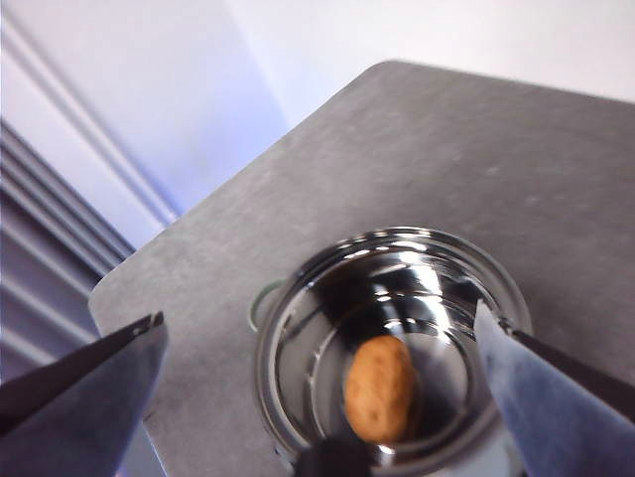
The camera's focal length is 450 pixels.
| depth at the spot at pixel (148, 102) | 1.293 m |
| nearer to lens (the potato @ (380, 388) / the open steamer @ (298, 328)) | the potato |
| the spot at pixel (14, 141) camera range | 1.177 m |
